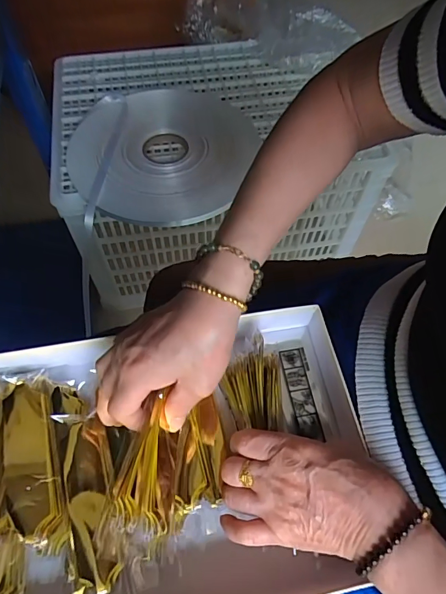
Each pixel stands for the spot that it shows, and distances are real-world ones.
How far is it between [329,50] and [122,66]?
500 millimetres

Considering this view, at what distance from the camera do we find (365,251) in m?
1.283

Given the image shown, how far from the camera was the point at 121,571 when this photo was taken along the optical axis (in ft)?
0.972

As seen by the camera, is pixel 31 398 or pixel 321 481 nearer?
pixel 321 481

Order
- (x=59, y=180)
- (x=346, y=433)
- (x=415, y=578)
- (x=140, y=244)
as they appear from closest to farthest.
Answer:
(x=415, y=578), (x=346, y=433), (x=59, y=180), (x=140, y=244)

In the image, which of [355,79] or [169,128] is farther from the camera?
[169,128]

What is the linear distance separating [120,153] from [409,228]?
0.915 m

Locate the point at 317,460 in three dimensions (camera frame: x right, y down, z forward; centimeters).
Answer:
(6.4, 11.1, 27.4)

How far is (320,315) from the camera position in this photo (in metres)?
0.363

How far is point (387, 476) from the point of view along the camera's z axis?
0.267m

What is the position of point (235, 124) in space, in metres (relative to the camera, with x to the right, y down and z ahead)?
(0.026, -0.369, 0.866)

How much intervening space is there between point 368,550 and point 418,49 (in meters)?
0.306

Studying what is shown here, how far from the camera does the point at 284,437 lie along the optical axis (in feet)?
0.950

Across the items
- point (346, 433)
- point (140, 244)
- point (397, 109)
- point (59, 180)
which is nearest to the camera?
point (397, 109)

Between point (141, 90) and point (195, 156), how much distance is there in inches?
11.87

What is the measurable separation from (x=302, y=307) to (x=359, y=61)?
19.4 centimetres

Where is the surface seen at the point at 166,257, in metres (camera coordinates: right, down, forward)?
(-0.132, -0.091, 0.938)

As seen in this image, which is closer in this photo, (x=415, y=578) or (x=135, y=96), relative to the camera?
(x=415, y=578)

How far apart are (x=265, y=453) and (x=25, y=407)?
0.198 m

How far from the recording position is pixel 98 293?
101.2 cm

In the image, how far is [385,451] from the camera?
0.297 metres

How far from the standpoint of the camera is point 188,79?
95.6 cm

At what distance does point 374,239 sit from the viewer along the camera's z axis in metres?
1.261
